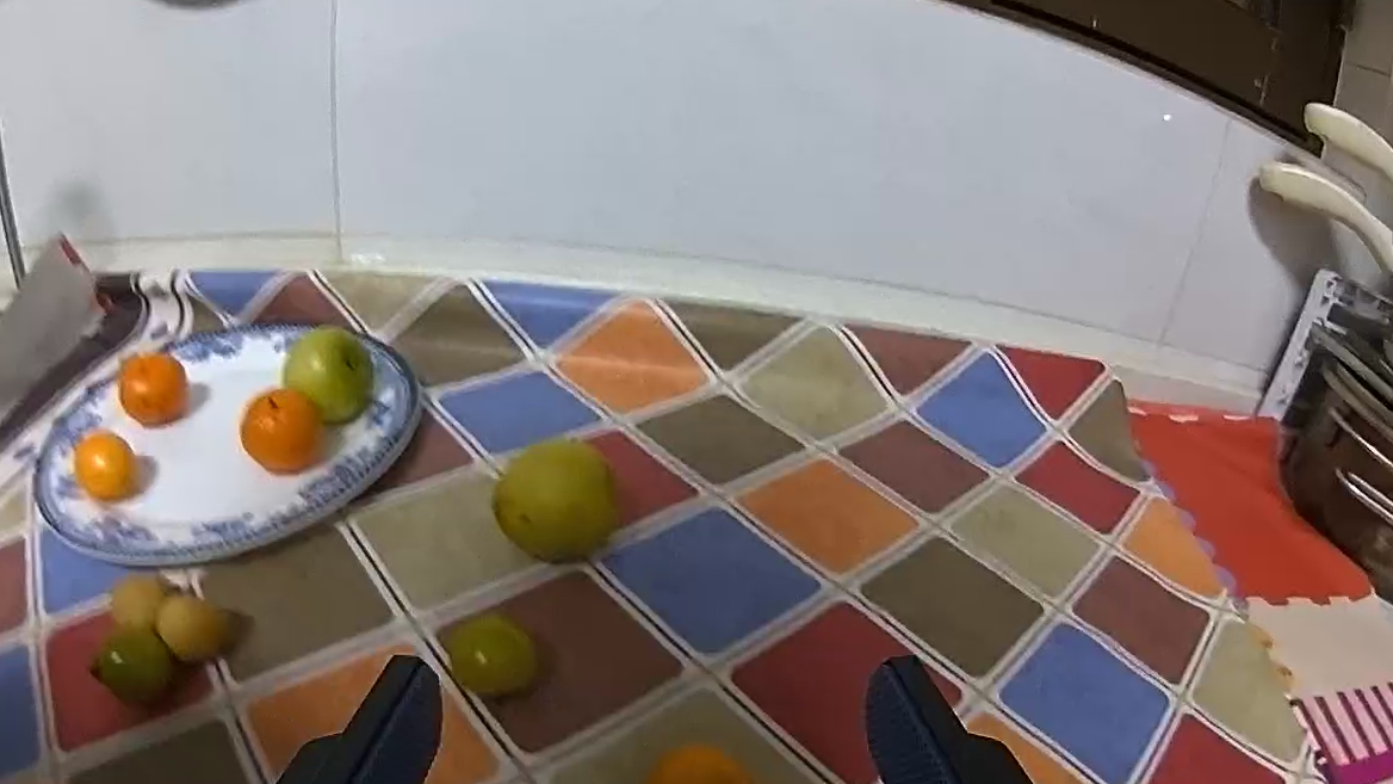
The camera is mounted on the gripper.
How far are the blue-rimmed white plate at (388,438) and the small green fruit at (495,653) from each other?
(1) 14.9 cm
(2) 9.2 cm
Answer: 1
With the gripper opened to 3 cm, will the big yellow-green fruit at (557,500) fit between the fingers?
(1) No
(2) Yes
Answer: 1
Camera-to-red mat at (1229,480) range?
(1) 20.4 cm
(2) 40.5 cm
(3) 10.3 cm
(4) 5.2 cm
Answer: 2
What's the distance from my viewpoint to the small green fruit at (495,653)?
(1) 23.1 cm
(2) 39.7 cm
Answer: 1
